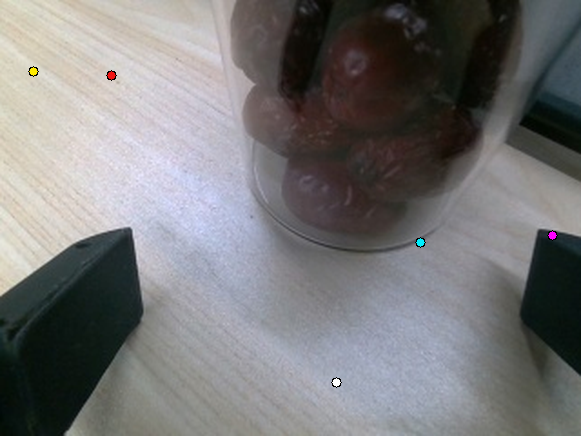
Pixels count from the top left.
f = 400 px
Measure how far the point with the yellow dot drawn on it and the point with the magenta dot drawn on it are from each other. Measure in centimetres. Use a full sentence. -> Straight-line distance, the point with the yellow dot drawn on it to the point with the magenta dot drawn on it: 16.1 cm.
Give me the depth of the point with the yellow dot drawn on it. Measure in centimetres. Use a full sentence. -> As far as I can tell, the point with the yellow dot drawn on it is 13.5 cm from the camera.
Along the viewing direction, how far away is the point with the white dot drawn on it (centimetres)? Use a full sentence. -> The point with the white dot drawn on it lies at roughly 8.9 cm from the camera.
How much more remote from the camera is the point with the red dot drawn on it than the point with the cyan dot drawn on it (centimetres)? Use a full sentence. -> Taking the point with the cyan dot drawn on it as the reference, the point with the red dot drawn on it is farther away by 3.0 cm.
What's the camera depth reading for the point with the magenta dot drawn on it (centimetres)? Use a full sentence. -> From where the picture was taken, the point with the magenta dot drawn on it is about 7.7 cm away.
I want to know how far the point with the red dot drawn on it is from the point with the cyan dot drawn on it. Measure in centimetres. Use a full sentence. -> Between the point with the red dot drawn on it and the point with the cyan dot drawn on it, the distance is 11.4 cm.
